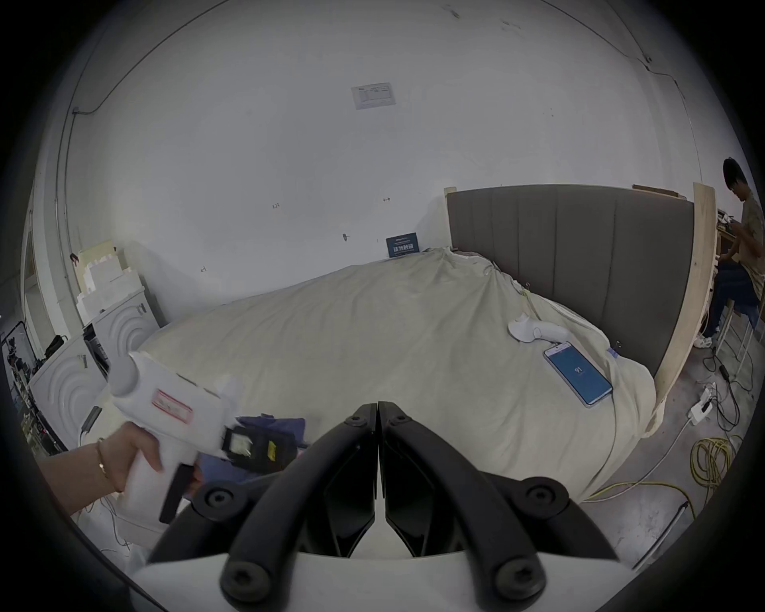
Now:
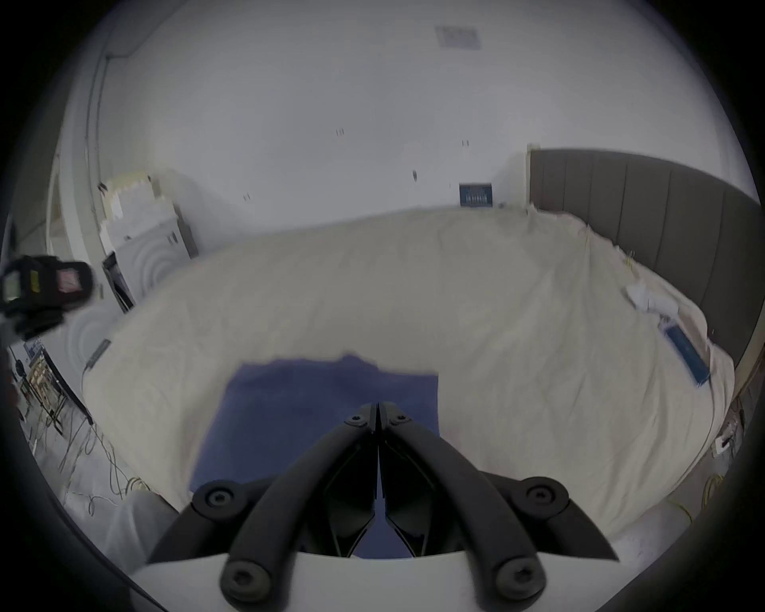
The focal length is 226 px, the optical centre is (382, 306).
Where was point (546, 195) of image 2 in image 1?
[461, 236]
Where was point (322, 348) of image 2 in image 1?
[260, 410]
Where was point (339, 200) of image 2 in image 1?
[283, 267]
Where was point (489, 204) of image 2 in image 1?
[416, 252]
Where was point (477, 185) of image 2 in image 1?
[402, 236]
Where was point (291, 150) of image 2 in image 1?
[236, 224]
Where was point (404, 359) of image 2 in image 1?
[307, 414]
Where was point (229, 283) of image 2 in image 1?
[196, 358]
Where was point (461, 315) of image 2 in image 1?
[350, 378]
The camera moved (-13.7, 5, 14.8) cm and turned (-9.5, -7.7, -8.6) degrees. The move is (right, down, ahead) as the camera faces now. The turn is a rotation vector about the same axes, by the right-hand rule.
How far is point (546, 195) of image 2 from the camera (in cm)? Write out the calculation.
In image 1: (461, 236)
Lens distortion: too large to triangulate
Depth by eye ≈ 72.3 cm
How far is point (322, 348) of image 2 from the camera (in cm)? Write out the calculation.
In image 1: (260, 410)
Lens distortion: too large to triangulate
Depth by eye ≈ 30.9 cm
